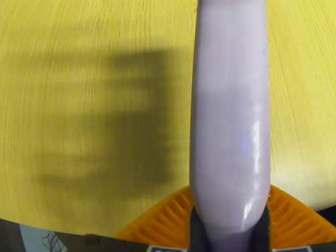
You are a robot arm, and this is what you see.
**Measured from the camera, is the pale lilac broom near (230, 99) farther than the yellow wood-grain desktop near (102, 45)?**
no

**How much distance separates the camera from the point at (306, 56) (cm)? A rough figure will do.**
25cm

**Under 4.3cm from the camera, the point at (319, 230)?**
no

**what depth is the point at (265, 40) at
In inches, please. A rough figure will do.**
4in

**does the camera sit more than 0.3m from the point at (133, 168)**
no

